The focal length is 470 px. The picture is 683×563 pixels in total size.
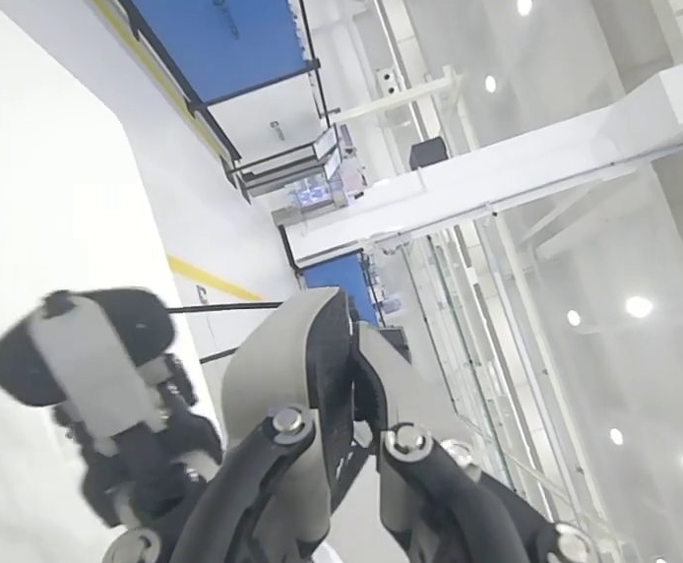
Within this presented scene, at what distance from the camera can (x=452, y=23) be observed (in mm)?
4318

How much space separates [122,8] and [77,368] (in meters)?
2.448

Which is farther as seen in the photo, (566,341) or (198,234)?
(566,341)

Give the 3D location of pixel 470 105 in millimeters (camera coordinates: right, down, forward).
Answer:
(1212, -1632, 4378)

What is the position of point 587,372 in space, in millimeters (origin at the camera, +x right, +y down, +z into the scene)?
(2084, 771, 3777)

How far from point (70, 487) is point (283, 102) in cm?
311.3

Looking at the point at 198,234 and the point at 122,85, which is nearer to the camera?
the point at 122,85

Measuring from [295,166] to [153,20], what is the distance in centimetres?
144.5

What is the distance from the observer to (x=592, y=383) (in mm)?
3704

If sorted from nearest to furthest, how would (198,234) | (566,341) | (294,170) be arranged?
(198,234) < (294,170) < (566,341)

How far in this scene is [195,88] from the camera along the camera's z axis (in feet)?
8.738

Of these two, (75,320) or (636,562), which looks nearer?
(75,320)

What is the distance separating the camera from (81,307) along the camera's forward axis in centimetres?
15.1

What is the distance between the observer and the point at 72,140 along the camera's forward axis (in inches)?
20.58

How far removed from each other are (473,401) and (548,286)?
4.881 ft

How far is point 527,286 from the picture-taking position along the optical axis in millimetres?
4359

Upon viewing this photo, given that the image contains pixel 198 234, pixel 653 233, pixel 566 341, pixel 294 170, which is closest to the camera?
pixel 198 234

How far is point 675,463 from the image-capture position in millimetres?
2967

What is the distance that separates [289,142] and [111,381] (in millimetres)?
3706

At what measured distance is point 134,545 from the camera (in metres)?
0.070

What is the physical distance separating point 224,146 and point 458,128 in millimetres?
2344

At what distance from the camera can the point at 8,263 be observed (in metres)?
0.359

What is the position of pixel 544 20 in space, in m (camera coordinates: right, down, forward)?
(1.337, -1.714, 3.095)
